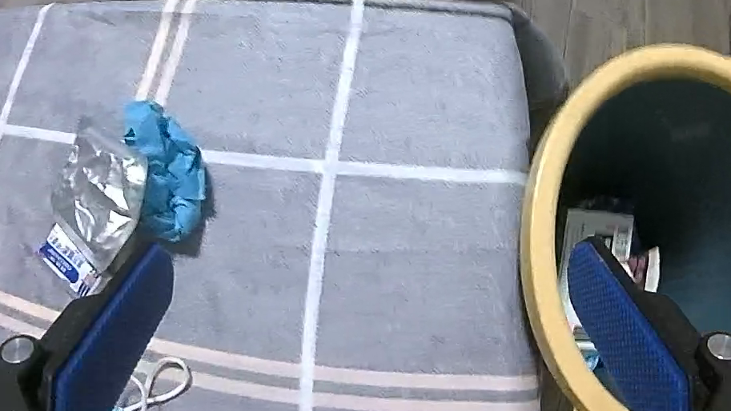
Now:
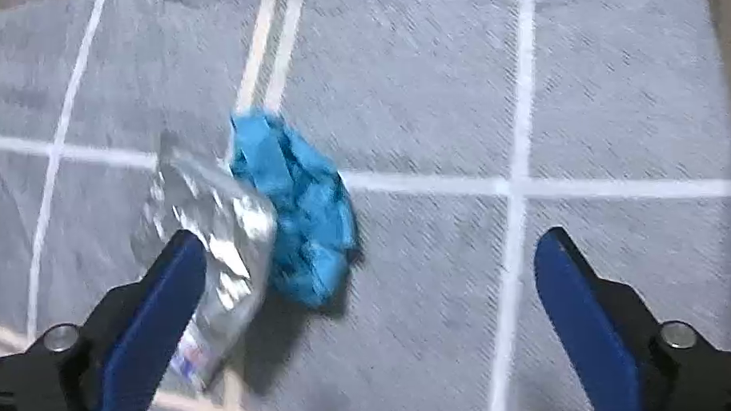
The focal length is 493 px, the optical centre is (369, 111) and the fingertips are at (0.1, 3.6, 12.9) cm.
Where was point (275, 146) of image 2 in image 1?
[154, 124]
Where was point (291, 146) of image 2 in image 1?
[166, 126]
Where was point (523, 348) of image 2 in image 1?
[328, 288]
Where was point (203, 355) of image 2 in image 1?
[89, 267]
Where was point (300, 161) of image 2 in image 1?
[172, 137]
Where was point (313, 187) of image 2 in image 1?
[180, 156]
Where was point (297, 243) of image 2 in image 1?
[166, 195]
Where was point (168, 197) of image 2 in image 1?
[80, 160]
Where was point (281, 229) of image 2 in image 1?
[153, 182]
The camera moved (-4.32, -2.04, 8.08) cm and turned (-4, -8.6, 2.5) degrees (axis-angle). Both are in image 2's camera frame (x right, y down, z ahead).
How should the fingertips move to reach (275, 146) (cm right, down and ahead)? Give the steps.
Same point in image 1: (154, 124)
Lens distortion: noticeable, but triangulation still works here
Without the rotation = (154, 124) rotated by (4, 8.6, -2.5) degrees = (237, 97)
Disparity in y = 97 − 146 = -49 px
Pixels from centre = 97 − 111 = -14 px
Depth = (focal length × move down − pixels from centre × move ahead) / disparity = (493 × (-2.04) − (-14) × 8.08) / (-49) = (-1005.72 − (-113.12)) / (-49) = -892.6 / (-49) = 18.2 cm
Right of the camera = (x − centre x) × depth / focal length = (275 − 369) × 18.2 / 493 = -3.5 cm
Down from the camera = (y − centre y) × depth / focal length = (146 − 111) × 18.2 / 493 = 1.3 cm
Offset = (right, down, depth) − fingertips = (-3.5, 1.3, 18.2) − (0.1, 3.6, 12.9) = (-3.6, -2.3, 5.3) cm
Between the fingers? no
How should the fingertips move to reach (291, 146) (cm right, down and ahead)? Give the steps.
Same point in image 1: (166, 126)
Lens distortion: small
Without the rotation = (166, 126) rotated by (4, 8.6, -2.5) degrees = (248, 98)
Disparity in y = 98 − 146 = -48 px
Pixels from centre = 98 − 111 = -13 px
Depth = (focal length × move down − pixels from centre × move ahead) / disparity = (493 × (-2.04) − (-13) × 8.08) / (-48) = (-1005.72 − (-105.04)) / (-48) = -900.68 / (-48) = 18.8 cm
Right of the camera = (x − centre x) × depth / focal length = (291 − 369) × 18.8 / 493 = -3.0 cm
Down from the camera = (y − centre y) × depth / focal length = (146 − 111) × 18.8 / 493 = 1.3 cm
Offset = (right, down, depth) − fingertips = (-3.0, 1.3, 18.8) − (0.1, 3.6, 12.9) = (-3.1, -2.3, 5.9) cm
Between the fingers? no
